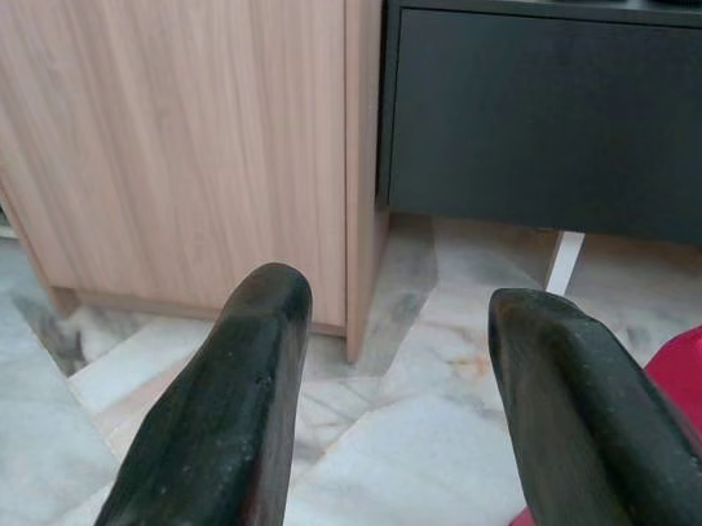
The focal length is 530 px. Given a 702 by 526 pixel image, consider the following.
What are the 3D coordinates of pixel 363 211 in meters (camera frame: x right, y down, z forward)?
(0.020, -0.077, 0.794)

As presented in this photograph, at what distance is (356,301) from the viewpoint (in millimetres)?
839

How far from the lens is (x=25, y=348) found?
3.115 feet

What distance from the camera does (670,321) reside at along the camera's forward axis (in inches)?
40.49

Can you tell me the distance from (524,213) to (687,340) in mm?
506

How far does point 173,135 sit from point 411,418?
556 millimetres

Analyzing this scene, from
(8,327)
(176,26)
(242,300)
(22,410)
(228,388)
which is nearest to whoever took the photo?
(228,388)

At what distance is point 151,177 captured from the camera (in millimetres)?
767

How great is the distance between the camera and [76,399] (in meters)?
0.862

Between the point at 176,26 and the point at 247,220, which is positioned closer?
the point at 176,26

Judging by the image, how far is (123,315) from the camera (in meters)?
1.017

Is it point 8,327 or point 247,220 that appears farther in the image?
point 8,327

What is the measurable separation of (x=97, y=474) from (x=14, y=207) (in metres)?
0.441

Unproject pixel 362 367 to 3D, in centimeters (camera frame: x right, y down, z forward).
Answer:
(2.1, 18.4, 92.8)

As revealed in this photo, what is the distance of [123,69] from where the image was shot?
2.198 ft

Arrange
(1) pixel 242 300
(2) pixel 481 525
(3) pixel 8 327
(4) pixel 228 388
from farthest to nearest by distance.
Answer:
(3) pixel 8 327
(2) pixel 481 525
(1) pixel 242 300
(4) pixel 228 388

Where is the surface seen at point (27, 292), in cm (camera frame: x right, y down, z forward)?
(-64.7, 6.0, 106.6)

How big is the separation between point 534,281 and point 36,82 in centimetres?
95.2

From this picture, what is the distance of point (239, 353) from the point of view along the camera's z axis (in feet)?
0.224

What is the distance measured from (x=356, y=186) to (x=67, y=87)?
0.402m

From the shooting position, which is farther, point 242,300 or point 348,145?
point 348,145

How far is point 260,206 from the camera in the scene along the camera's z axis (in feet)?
2.501

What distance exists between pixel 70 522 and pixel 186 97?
1.923 ft
